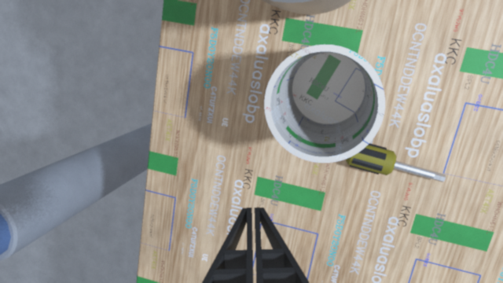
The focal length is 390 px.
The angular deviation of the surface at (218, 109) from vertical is 90 deg.
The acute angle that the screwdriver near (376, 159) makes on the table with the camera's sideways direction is 13 deg.
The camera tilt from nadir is 19 deg.
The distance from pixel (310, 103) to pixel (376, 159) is 3.2 inches.
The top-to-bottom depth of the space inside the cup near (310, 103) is 4.4 inches.
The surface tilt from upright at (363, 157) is 82 deg.
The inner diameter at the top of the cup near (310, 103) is 2.8 inches.
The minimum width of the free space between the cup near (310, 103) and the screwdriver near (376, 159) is 0.6 inches.
